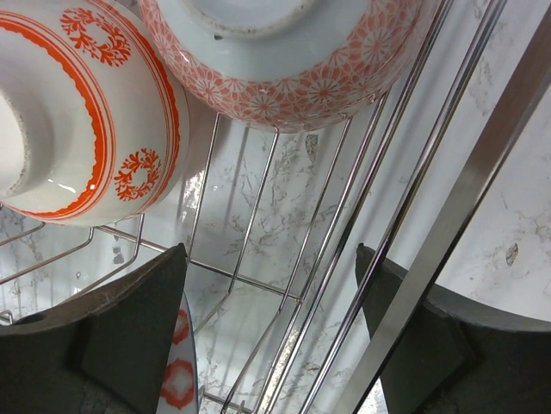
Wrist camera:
The distance from the camera to point (x=236, y=280) comes out to 22.9 centimetres.
The camera is separated from the pink-flowered bowl at pixel (x=284, y=52) by 9.8 centimetres.
Point (x=341, y=383) lies at roughly 24.7 centimetres from the camera.
The distance from the camera to the orange-ringed bowl at pixel (x=77, y=112) is 12.2 centimetres.
